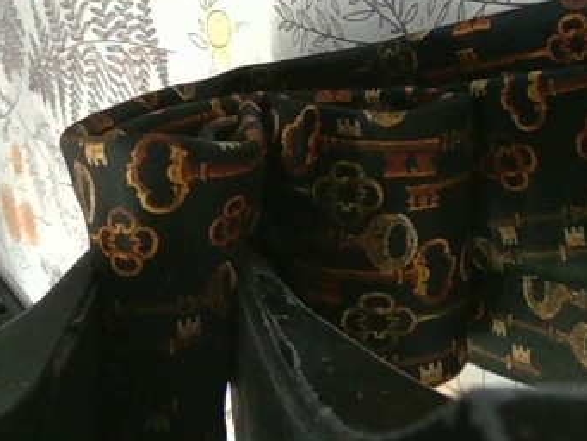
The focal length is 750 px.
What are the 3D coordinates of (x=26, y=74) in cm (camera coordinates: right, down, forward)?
(-13.7, -7.5, 36.4)

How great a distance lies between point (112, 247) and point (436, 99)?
6.3 cm

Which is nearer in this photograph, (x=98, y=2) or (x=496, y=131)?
(x=496, y=131)

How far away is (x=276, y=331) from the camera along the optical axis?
0.098 m

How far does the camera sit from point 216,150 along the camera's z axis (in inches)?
4.46

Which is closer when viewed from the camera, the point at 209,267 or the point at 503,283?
the point at 209,267

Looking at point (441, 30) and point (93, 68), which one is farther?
point (93, 68)

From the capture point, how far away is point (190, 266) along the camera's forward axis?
11.5 cm

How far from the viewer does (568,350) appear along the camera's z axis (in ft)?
0.473

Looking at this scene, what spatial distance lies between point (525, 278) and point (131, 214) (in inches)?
2.96

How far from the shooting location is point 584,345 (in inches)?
5.57

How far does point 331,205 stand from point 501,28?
0.043m

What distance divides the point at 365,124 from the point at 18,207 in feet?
1.166

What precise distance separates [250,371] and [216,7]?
136mm

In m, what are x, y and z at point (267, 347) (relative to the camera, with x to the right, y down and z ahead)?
(-0.004, 0.015, 0.093)

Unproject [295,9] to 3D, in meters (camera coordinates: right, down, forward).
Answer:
(0.000, -0.052, 0.182)

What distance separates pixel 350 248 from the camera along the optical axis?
5.42 inches

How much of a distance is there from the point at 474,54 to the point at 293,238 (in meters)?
0.047

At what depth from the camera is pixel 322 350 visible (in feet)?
0.302

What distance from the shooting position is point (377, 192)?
5.22 inches

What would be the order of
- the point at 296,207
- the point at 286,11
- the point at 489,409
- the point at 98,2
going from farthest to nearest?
the point at 98,2, the point at 286,11, the point at 296,207, the point at 489,409

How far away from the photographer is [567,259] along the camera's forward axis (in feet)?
0.451

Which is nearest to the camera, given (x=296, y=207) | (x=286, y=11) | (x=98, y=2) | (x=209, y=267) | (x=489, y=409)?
(x=489, y=409)
